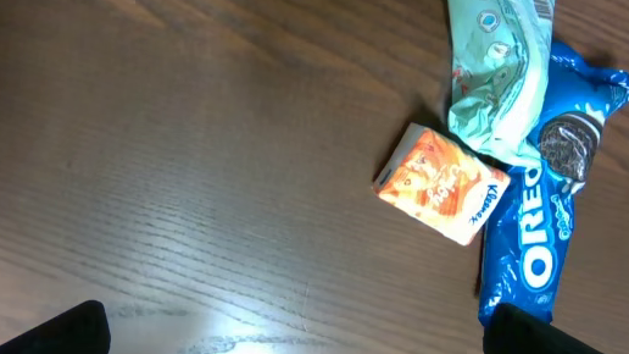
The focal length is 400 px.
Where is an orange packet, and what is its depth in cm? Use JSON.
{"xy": [435, 182], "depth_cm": 24.8}
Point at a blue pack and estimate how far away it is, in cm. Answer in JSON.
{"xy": [528, 232], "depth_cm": 26.2}
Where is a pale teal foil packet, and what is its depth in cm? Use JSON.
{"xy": [501, 12], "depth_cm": 22.9}
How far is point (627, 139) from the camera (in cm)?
28.5
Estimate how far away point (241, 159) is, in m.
0.266
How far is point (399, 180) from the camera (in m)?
0.247
